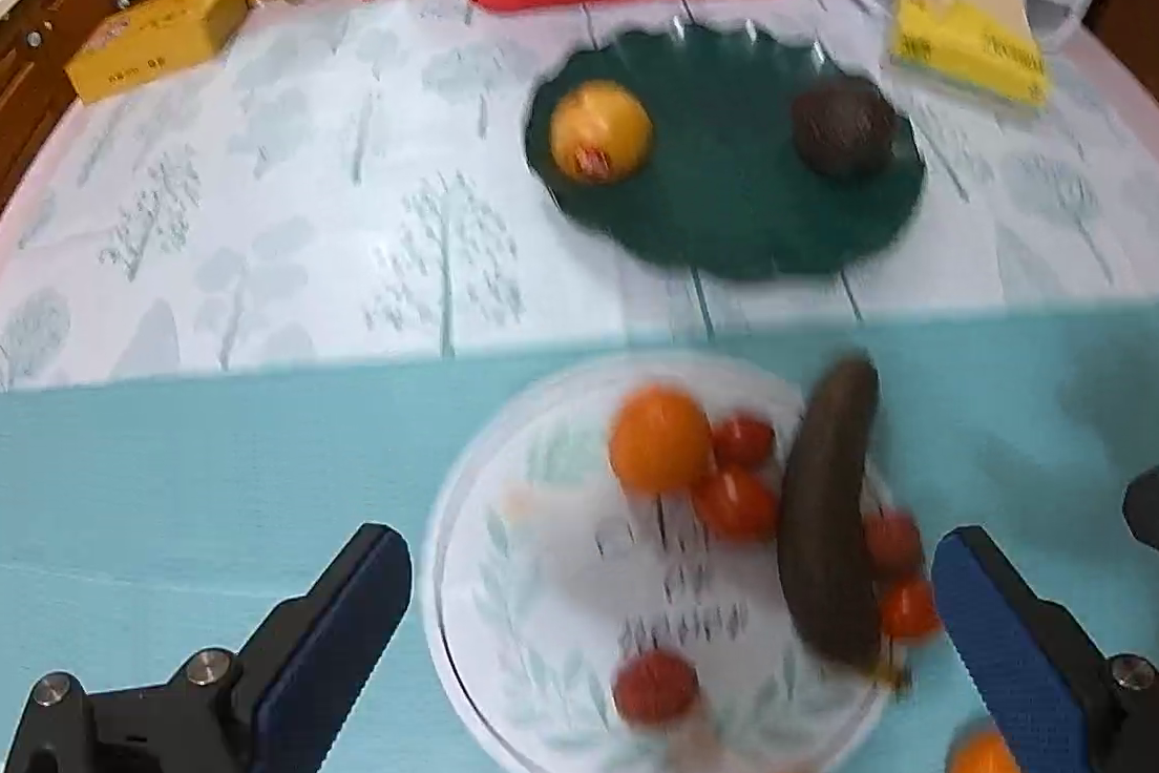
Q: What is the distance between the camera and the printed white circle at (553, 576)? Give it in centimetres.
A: 24 centimetres, roughly.
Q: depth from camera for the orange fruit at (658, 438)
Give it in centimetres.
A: It's roughly 24 centimetres from the lens.
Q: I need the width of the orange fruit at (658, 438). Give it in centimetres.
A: Close to 4 centimetres.
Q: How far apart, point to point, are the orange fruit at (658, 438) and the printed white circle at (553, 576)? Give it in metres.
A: Around 0.07 metres.
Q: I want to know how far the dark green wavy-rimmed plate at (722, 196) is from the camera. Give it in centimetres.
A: Estimated at 36 centimetres.
